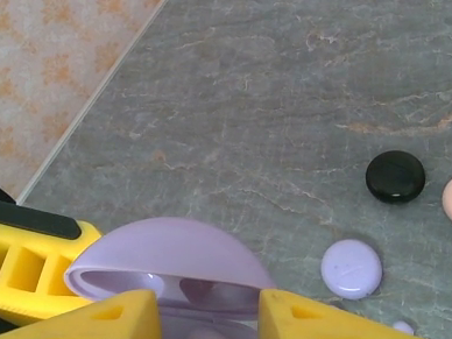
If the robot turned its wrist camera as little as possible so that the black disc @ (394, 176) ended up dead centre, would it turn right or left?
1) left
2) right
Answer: 2
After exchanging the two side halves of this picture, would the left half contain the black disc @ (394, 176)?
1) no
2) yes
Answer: 2
